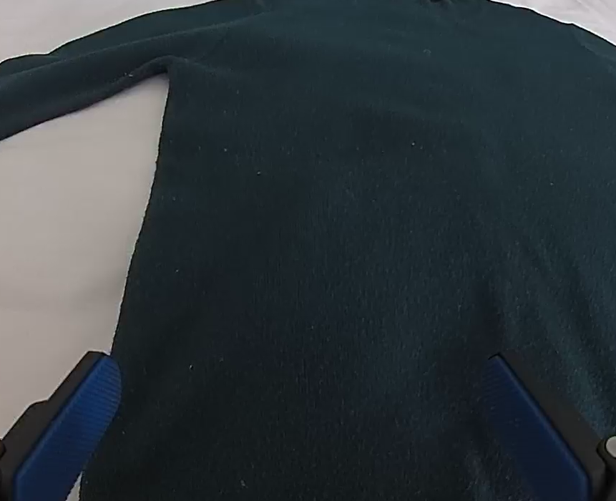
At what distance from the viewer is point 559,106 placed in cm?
30.5

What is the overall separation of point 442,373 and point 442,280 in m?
0.049

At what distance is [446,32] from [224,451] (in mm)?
372

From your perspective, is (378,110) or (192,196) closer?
(192,196)

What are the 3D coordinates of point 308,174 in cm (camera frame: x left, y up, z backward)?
(0.0, 4.3, -24.9)

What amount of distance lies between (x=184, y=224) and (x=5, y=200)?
138mm

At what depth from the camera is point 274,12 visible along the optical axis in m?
0.361

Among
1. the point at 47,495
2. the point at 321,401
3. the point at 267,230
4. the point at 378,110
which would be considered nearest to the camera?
the point at 47,495

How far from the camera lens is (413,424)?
16.9 cm

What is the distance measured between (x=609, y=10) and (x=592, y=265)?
568 millimetres

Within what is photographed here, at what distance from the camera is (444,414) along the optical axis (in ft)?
0.563

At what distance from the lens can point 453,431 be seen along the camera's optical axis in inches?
6.57

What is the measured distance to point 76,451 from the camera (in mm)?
82

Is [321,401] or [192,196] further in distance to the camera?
[192,196]

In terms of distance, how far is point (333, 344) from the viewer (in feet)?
0.624

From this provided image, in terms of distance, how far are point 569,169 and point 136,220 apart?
0.922 feet

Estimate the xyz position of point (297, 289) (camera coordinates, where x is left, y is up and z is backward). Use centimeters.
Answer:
(0.5, -1.8, -20.5)

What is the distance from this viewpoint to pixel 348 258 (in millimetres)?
216

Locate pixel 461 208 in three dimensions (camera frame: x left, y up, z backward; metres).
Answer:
(-0.087, 0.023, -0.237)

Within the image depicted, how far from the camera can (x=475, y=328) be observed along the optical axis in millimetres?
195

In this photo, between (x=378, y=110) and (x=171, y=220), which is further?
(x=378, y=110)

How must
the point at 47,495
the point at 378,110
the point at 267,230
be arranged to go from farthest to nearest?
the point at 378,110 > the point at 267,230 > the point at 47,495

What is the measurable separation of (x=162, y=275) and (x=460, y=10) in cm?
39.8
